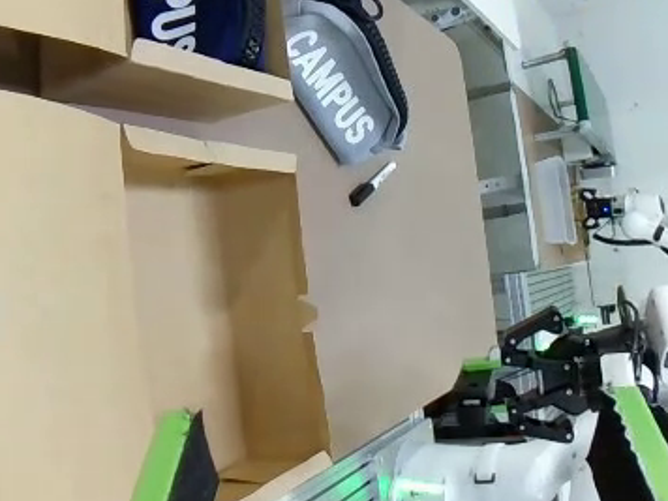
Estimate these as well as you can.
Input: Work out how far the marker at (x=374, y=184) is from the camera's viewpoint.
(A) 623 centimetres
(B) 160 centimetres
(C) 316 centimetres
(D) 81 centimetres
Output: (D) 81 centimetres
Input: Depth check: is point (x=186, y=199) in front of point (x=633, y=57) from the camera's point of view?
(A) Yes
(B) No
Output: (A) Yes
Input: Could you estimate how far point (x=246, y=334) is from the camera?
(A) 55 centimetres
(B) 39 centimetres
Output: (A) 55 centimetres
Input: Find the distance between point (x=284, y=49) and the camera.
(A) 19 centimetres
(B) 32 centimetres
(C) 53 centimetres
Output: (C) 53 centimetres
